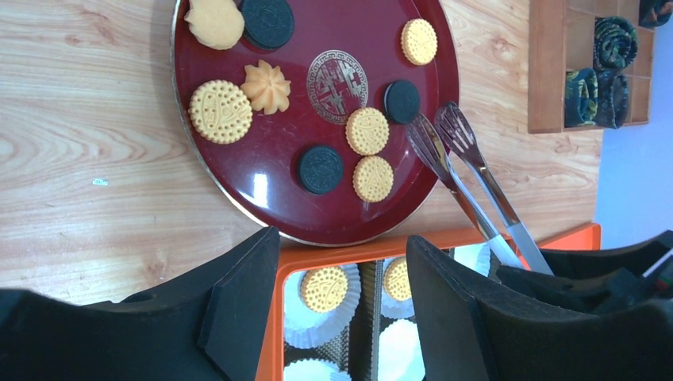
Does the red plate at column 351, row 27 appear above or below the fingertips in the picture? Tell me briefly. The red plate at column 351, row 27 appears above the fingertips in the picture.
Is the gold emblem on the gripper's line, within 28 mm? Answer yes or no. no
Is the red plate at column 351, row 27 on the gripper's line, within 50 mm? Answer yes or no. yes
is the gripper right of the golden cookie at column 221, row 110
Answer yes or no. yes
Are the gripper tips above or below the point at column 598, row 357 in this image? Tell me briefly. In the image, the gripper tips are above the point at column 598, row 357.
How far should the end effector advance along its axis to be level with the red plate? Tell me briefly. That'd be 258 mm.
